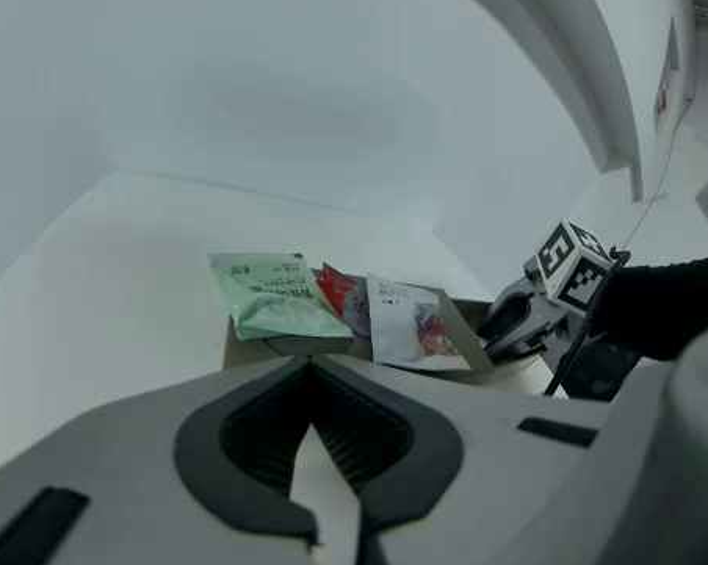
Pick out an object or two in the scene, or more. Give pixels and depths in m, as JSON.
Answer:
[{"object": "pale green pouch", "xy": [271, 296], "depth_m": 0.154}]

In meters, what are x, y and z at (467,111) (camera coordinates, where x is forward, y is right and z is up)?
(0.455, 0.285, 0.383)

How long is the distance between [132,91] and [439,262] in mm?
705

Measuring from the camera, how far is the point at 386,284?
0.773 ft

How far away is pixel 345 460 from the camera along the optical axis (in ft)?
0.290

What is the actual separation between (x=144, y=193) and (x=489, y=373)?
0.526m

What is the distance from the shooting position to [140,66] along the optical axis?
18.1 centimetres

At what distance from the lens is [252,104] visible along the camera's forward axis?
0.307 metres

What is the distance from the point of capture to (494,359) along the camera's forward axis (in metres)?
0.318

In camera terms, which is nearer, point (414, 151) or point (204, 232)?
point (204, 232)

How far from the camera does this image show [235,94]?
284mm

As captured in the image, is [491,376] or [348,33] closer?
[491,376]

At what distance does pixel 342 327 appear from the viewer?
0.176 metres

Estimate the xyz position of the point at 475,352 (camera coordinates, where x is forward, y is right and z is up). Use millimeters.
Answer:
(234, 123, -73)

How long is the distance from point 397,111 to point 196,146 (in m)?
0.401

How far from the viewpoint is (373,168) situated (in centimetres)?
48.2

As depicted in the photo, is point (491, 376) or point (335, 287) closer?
point (335, 287)

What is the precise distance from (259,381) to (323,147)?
447mm
